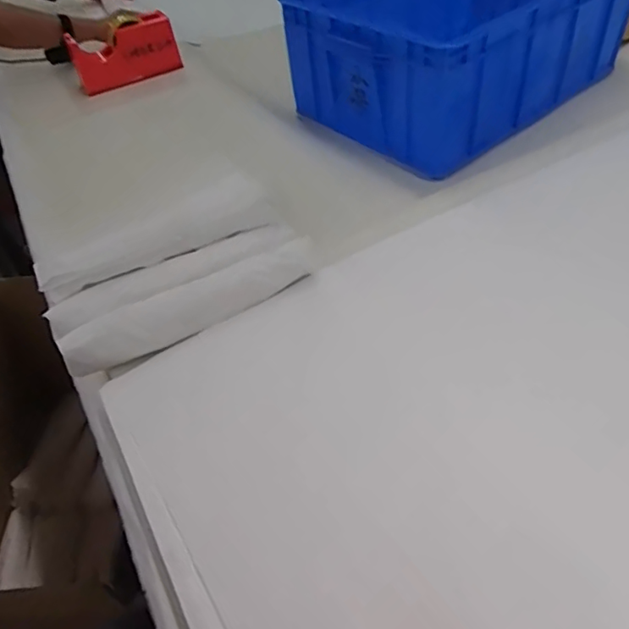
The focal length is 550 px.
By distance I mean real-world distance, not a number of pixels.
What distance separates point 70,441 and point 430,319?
87.3cm

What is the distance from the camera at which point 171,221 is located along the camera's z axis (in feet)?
2.146

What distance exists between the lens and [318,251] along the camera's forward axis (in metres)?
0.634

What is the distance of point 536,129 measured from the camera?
883 mm

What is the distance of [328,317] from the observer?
0.623 metres

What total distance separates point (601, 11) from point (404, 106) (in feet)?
1.261

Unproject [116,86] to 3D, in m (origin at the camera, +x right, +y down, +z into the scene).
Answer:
(-0.393, -0.452, 1.060)

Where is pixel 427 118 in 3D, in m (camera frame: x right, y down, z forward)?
(0.166, -0.290, 0.791)

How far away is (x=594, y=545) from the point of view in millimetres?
560

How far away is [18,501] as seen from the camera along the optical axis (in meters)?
1.153

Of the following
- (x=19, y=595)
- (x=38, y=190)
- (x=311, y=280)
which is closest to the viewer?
(x=311, y=280)

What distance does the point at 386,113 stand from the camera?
0.822 metres

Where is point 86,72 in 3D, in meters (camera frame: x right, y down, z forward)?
(-0.431, -0.459, 1.011)

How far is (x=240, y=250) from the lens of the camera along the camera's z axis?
65.0 centimetres

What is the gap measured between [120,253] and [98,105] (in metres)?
0.579

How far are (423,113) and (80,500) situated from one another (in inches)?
41.19

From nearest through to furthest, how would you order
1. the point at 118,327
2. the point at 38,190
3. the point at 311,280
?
the point at 118,327, the point at 311,280, the point at 38,190

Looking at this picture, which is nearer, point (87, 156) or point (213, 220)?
point (213, 220)

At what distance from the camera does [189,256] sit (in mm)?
638

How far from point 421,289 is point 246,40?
955mm

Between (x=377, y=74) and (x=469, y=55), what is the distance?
0.451ft

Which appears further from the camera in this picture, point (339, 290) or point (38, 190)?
point (38, 190)

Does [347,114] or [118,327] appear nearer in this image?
[118,327]
